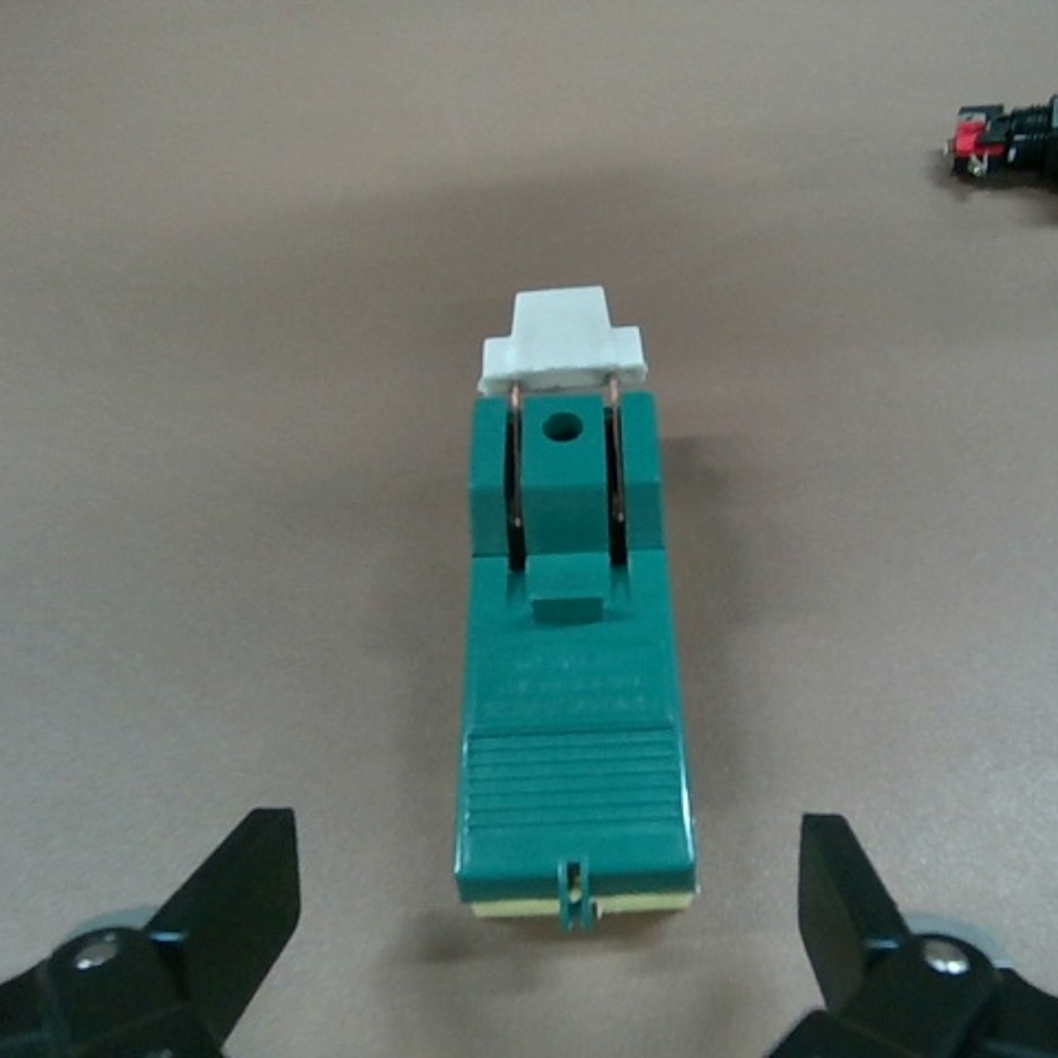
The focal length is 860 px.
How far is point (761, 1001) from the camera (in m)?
0.160
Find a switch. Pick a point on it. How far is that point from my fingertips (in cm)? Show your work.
Where the fingertips would meet: pixel (548, 861), depth ≈ 16.4 cm
Switch: pixel (569, 686), depth ≈ 16.7 cm
Forward = object depth − fingertip depth = 16.7 − 16.4 = 0.3 cm
Right of the fingertips ≈ 0.4 cm
Down from the fingertips ≈ -3.3 cm
Straight-line distance = √(forward² + right² + down²) = √(0.3² + 0.4² + (-3.3)²) = 3.3 cm
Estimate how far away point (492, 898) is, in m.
0.153
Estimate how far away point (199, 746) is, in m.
0.194
